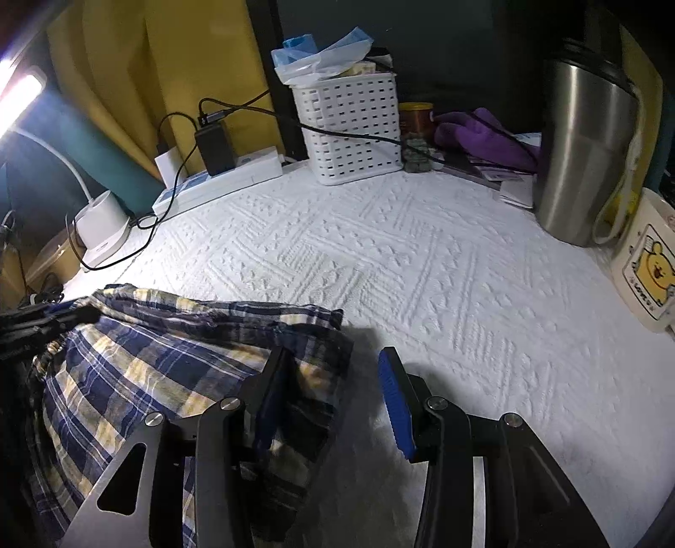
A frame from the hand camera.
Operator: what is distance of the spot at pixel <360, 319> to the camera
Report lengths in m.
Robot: 0.151 m
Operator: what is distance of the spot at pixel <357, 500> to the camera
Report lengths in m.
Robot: 0.087 m
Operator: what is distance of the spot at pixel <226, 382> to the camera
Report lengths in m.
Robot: 0.098 m
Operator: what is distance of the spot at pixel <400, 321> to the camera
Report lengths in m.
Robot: 0.145 m
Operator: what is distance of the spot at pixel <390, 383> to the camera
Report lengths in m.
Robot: 0.092 m
